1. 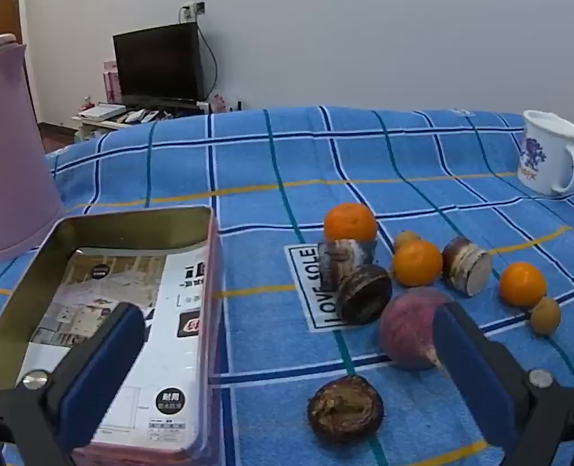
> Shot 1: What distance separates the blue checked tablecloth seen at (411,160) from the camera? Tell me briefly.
438 mm or so.
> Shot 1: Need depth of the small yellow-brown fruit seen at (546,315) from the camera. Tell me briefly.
Estimated at 197 mm.
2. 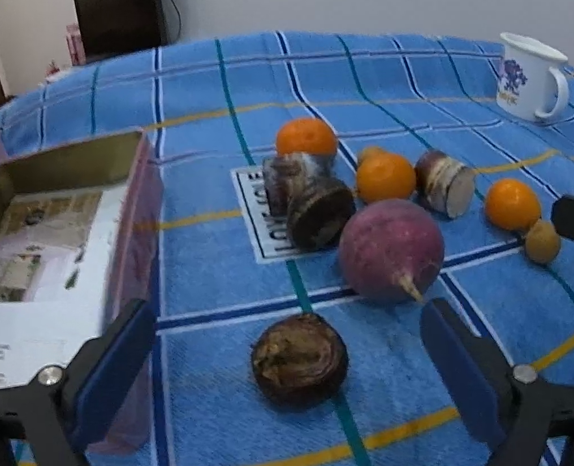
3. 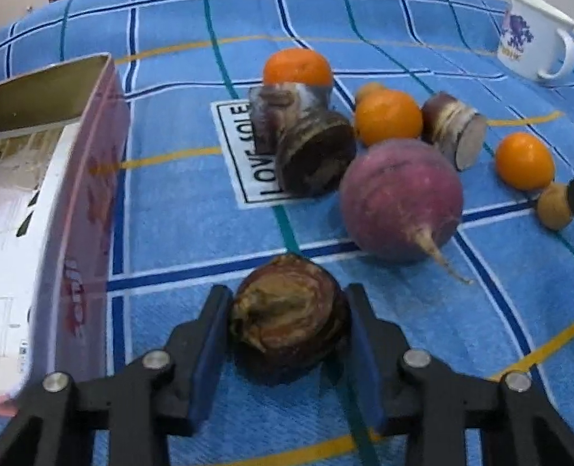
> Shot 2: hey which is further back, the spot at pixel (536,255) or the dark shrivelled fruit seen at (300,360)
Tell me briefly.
The spot at pixel (536,255) is farther.
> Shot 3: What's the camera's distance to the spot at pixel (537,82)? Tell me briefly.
Roughly 306 mm.
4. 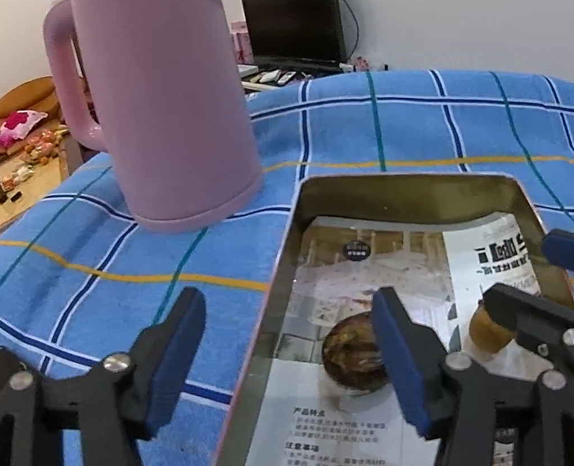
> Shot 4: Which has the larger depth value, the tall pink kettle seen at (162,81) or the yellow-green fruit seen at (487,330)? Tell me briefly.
It's the tall pink kettle.
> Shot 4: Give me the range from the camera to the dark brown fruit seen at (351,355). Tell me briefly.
It's roughly 149 mm from the lens.
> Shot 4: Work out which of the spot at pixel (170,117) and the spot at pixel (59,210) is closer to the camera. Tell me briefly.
Looks like the spot at pixel (170,117).
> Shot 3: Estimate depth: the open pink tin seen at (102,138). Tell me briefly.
Roughly 149 mm.
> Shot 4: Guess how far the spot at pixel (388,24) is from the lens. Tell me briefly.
I'd say 1400 mm.
